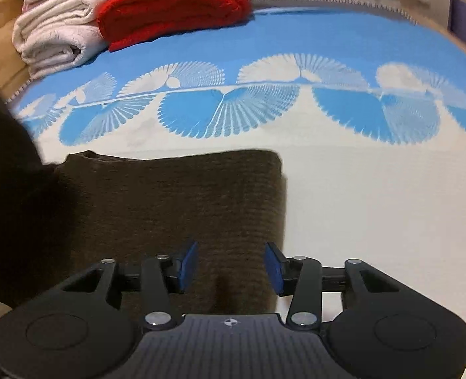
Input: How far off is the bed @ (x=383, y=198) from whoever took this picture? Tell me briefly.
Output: 10.8 inches.
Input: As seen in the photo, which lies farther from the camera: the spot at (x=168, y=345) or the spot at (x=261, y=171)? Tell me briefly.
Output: I think the spot at (x=261, y=171).
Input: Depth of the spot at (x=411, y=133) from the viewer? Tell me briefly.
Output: It's 13.0 inches away.
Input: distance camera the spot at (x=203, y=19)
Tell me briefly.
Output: Estimated at 28.0 inches.
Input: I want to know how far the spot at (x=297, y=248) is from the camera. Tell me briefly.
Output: I'd estimate 10.1 inches.
